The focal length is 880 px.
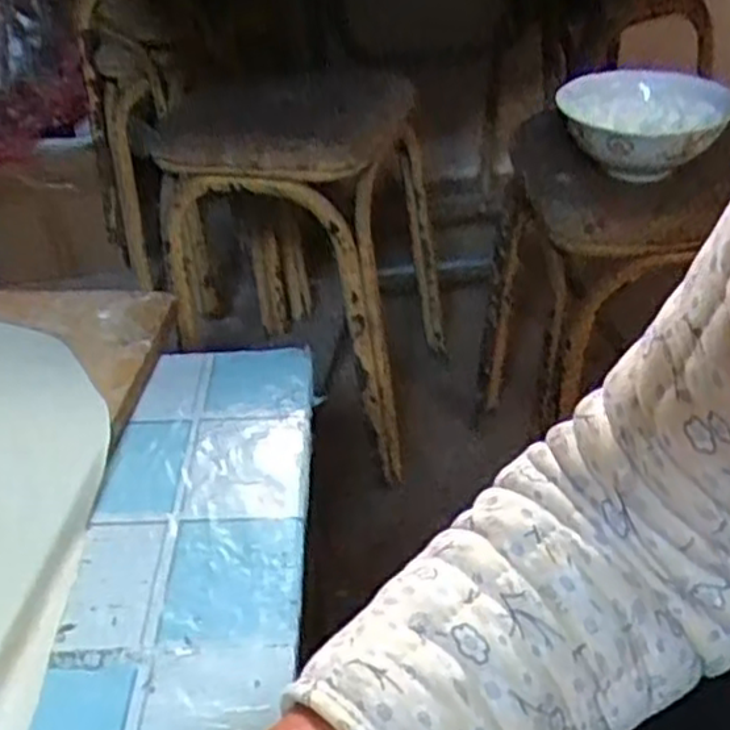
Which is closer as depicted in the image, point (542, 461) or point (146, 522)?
point (542, 461)

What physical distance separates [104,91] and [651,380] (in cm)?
141.9

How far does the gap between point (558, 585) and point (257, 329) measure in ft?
4.607

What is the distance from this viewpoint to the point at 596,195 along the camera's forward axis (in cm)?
81.9

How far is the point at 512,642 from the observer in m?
0.329

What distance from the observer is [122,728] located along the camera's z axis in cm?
44.6

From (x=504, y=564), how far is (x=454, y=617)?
0.108 ft

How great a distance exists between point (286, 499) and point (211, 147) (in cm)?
58.0

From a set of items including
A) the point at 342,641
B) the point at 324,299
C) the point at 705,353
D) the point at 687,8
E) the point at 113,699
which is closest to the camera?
the point at 705,353

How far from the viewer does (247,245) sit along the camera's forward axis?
1.502 meters

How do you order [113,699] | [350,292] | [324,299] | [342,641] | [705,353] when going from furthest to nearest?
[324,299]
[350,292]
[113,699]
[342,641]
[705,353]

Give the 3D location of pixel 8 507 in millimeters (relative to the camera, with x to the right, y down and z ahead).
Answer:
(-234, 93, 569)

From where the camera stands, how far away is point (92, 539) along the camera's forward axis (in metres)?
0.551

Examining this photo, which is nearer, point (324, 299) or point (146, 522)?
point (146, 522)

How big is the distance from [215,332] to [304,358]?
0.982 m

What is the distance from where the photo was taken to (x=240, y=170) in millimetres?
1006

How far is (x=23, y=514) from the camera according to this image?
56.1 centimetres

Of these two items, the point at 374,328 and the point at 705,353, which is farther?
the point at 374,328

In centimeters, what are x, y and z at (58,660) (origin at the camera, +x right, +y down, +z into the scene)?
(-17.0, 16.4, 48.3)

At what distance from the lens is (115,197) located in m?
1.689

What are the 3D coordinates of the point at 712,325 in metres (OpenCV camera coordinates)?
(0.116, -0.013, 0.297)

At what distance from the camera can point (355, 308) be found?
1053 millimetres

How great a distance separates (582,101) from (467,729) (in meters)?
0.665
